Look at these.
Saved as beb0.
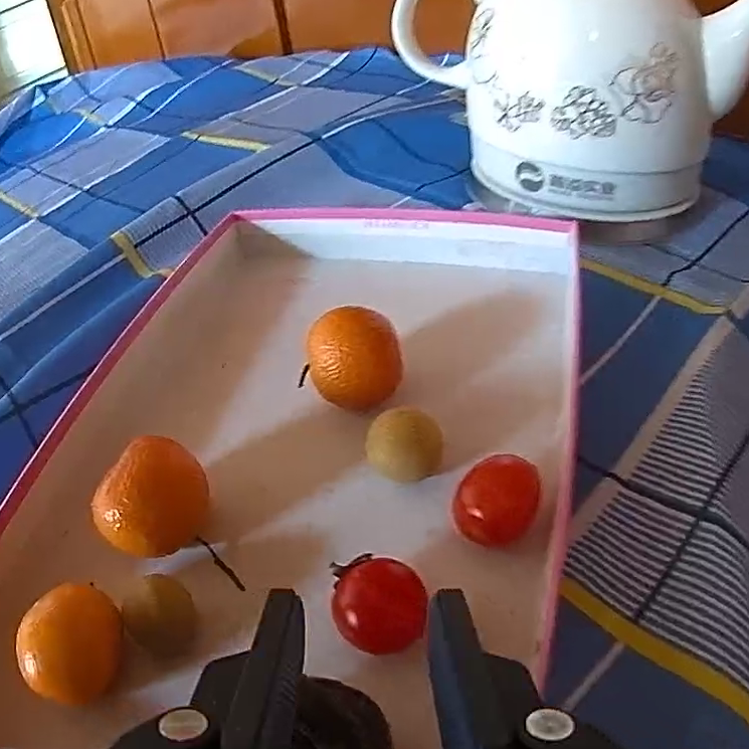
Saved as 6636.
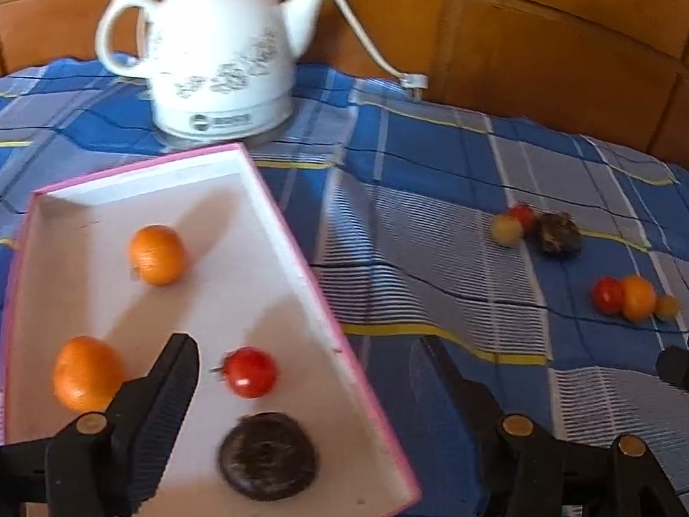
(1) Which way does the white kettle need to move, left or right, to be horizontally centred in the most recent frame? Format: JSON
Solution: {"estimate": "right"}
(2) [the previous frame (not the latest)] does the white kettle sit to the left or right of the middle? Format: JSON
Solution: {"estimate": "right"}
